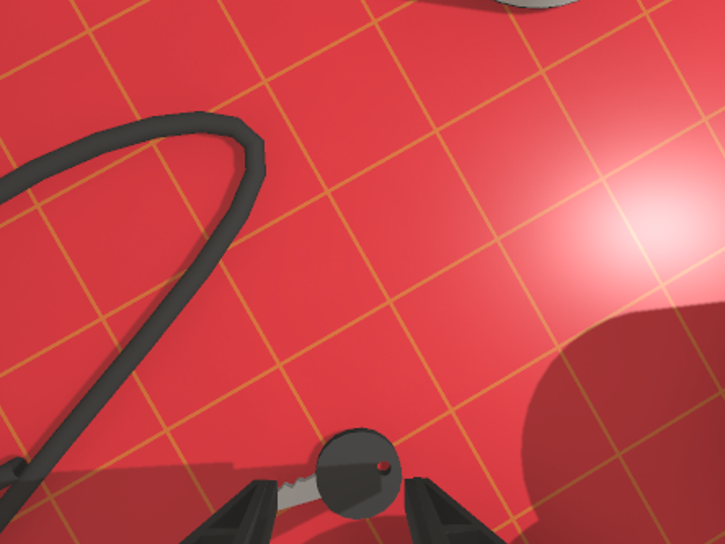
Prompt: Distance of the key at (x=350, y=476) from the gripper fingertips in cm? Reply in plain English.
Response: The Euclidean distance from the gripper fingertips to the key at (x=350, y=476) is 1.2 cm.

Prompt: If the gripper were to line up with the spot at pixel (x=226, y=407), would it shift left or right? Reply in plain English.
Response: In the photo, the spot at pixel (x=226, y=407) is found to the left of the gripper.

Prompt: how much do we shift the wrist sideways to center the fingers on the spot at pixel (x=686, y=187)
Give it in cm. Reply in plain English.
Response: Laterally, the spot at pixel (x=686, y=187) lies away from the gripper tips by 10.0 cm right.

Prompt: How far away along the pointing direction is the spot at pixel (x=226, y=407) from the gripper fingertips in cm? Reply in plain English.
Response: The axial distance from the jaws to the spot at pixel (x=226, y=407) is 1.4 cm.

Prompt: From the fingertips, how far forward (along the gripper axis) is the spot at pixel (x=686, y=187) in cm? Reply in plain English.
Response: In the pointing direction, the distance still to close between the jaws and the spot at pixel (x=686, y=187) is 1.7 cm.

